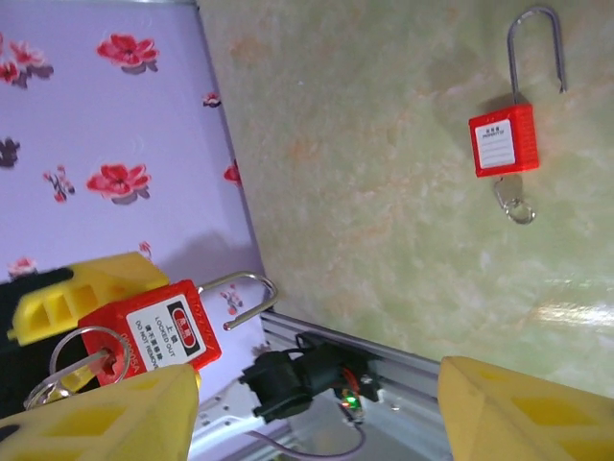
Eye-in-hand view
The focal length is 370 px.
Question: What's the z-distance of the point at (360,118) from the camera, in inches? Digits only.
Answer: 16.3

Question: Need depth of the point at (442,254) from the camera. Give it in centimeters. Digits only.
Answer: 35.8

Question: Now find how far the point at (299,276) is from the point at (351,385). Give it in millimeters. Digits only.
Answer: 194

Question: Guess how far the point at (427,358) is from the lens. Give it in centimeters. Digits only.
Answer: 41.4

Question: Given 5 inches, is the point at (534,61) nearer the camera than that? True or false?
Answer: False.

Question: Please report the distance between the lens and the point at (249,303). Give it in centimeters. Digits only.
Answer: 86.4

